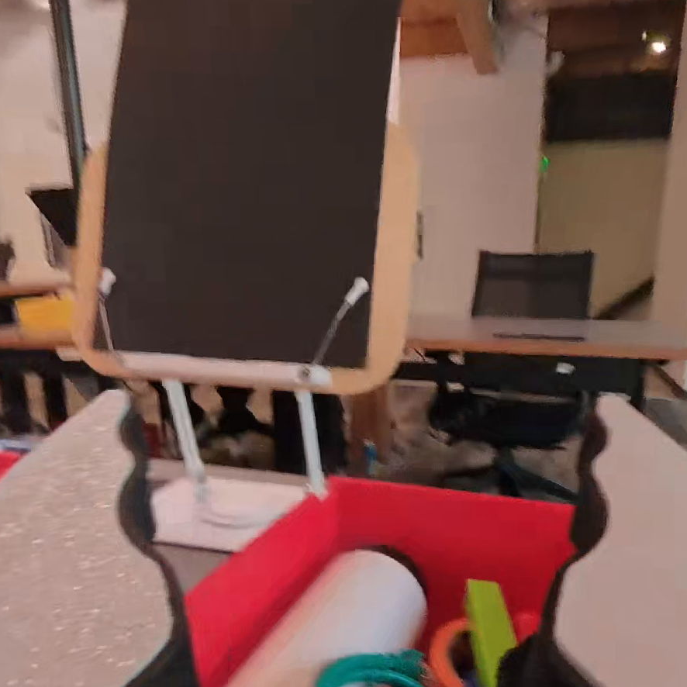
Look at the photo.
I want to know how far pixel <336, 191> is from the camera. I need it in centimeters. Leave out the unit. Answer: 56.3
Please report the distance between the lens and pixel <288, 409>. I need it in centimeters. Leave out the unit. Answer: 232.7
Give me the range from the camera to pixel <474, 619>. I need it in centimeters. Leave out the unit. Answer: 33.5
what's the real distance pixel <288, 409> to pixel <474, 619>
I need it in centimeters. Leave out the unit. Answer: 201.3
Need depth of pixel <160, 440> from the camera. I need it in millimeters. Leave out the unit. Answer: 2862
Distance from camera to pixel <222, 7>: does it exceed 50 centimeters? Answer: yes
